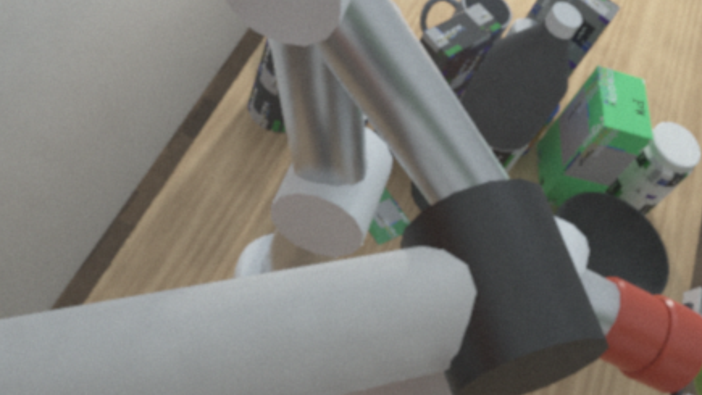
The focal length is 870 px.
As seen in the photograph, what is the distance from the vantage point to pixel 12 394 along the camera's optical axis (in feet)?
1.23

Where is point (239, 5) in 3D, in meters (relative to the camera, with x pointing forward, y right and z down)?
(0.581, -0.069, -0.120)

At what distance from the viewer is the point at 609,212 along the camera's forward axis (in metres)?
1.07

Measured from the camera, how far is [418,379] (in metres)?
0.49

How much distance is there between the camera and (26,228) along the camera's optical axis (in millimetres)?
1372

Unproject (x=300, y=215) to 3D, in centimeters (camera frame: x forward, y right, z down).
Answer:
(73.2, -4.0, 1.5)

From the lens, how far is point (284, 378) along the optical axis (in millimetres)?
403

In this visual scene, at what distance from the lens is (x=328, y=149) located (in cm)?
68.3

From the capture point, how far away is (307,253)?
31.39 inches

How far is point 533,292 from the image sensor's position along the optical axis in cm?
41.6

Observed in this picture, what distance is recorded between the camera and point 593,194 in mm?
1052

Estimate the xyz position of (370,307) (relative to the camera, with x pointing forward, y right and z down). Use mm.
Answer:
(412, 9, 52)
